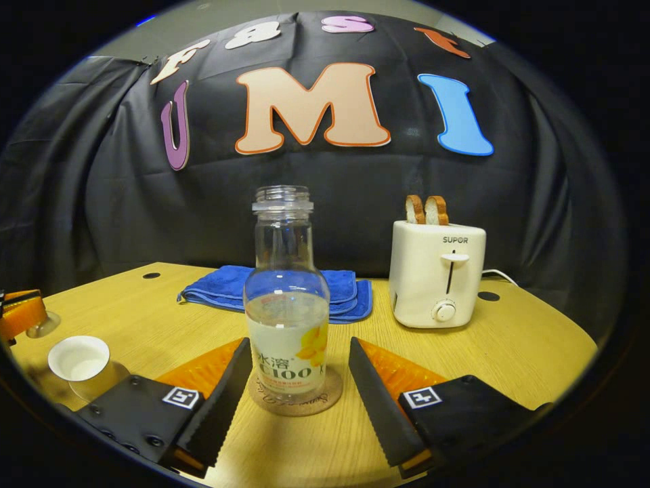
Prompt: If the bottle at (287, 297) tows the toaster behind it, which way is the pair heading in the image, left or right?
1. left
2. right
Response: 1

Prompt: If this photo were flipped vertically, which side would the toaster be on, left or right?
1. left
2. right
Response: 2

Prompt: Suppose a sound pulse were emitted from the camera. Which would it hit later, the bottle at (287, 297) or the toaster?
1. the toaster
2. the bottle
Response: 1

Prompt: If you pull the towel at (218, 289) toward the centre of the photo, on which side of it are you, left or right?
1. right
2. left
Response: 1

